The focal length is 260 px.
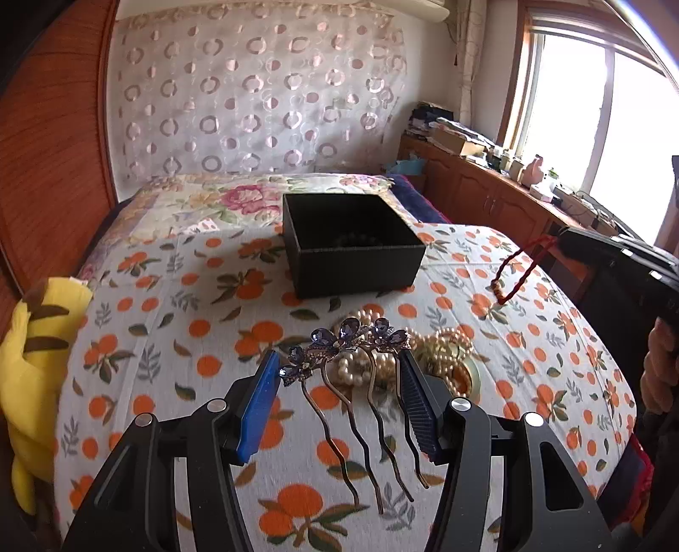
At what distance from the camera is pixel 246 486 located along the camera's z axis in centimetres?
12.2

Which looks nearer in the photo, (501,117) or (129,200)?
(129,200)

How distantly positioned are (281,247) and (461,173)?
166.7 centimetres

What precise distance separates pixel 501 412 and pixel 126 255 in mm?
463

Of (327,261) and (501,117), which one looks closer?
(327,261)

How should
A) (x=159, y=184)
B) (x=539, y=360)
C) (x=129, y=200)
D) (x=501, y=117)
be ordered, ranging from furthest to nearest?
1. (x=501, y=117)
2. (x=159, y=184)
3. (x=129, y=200)
4. (x=539, y=360)

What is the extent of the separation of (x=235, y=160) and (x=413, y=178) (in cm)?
140.0

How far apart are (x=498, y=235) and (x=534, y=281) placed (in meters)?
0.144

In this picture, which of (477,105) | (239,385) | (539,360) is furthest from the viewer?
(477,105)

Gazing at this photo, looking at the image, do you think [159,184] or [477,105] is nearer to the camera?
[159,184]

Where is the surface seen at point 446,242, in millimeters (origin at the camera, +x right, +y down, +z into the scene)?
(168, -72, 382)

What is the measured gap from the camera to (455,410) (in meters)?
0.071

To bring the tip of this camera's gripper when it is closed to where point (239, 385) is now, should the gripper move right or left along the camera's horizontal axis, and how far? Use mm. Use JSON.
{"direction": "left", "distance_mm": 37}

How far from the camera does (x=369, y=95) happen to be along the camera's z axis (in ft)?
5.491

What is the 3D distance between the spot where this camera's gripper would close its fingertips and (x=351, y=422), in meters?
0.071

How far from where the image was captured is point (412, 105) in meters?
1.821

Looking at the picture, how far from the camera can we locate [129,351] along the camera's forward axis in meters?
0.172

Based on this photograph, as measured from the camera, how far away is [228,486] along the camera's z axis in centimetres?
4.6

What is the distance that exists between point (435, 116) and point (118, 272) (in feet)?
7.390

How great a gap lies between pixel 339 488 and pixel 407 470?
0.158 ft

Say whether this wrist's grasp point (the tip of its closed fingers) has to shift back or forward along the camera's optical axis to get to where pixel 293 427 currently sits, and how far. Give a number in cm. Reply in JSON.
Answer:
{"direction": "forward", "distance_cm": 2.9}

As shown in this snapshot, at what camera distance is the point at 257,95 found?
1.467 m

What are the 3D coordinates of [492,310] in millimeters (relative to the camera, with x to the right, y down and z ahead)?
(185, 26, 277)

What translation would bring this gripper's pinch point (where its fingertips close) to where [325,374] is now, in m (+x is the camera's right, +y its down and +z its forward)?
(-0.011, 0.031, 0.064)

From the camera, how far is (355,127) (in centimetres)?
184.4

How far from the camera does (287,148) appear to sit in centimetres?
184.0

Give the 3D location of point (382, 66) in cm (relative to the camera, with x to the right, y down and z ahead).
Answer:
(34.5, -178.4, 151.5)
